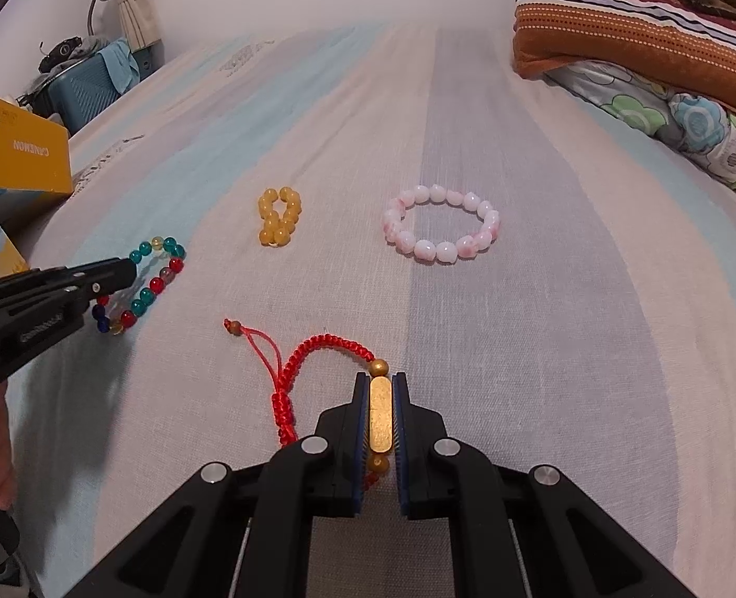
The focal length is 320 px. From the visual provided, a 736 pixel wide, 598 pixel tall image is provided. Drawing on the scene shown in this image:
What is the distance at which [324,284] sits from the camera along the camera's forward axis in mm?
167

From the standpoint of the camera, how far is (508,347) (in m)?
0.139

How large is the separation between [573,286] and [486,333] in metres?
0.068

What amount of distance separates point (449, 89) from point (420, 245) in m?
0.385

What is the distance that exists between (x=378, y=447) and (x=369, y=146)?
252mm

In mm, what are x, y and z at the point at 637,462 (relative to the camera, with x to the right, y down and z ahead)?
(125, 76, 96)

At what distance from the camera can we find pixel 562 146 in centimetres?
28.5

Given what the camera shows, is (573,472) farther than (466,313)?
No

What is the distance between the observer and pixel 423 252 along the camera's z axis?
0.556 feet

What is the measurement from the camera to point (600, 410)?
11.5cm

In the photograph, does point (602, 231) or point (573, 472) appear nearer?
point (573, 472)

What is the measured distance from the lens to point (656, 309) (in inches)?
5.69

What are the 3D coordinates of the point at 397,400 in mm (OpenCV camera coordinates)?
(9, 32, 99)

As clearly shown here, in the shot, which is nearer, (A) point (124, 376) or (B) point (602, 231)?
(A) point (124, 376)

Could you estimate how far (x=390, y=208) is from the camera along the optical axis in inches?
7.53

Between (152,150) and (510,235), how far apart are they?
0.455 m

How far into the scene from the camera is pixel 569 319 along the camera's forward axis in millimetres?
146
